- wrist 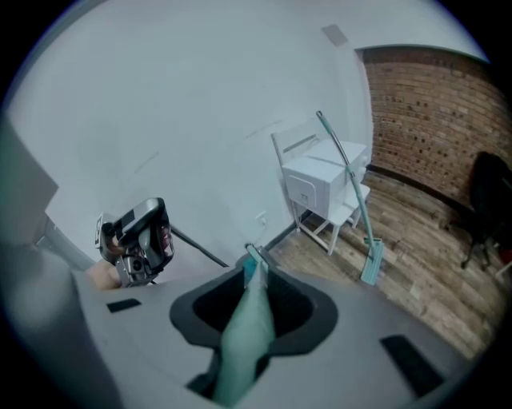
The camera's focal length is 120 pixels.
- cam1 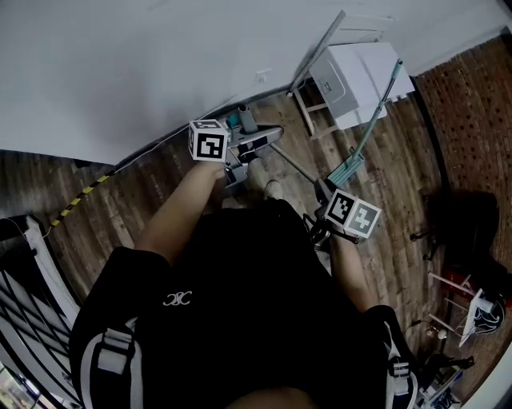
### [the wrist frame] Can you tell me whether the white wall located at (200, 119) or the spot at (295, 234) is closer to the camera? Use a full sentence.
The nearer to the camera, of the white wall located at (200, 119) and the spot at (295, 234), is the white wall located at (200, 119).

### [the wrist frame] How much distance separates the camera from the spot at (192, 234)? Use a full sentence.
The distance between the lens and the spot at (192, 234) is 63.7 centimeters.

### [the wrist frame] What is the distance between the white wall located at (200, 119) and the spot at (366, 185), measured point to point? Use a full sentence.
Measured in 3D, the distance from the white wall located at (200, 119) to the spot at (366, 185) is 170.2 centimeters.

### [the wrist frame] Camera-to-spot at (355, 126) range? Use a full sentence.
The distance from the camera to the spot at (355, 126) is 92.8 centimeters.

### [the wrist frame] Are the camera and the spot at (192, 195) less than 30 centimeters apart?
No

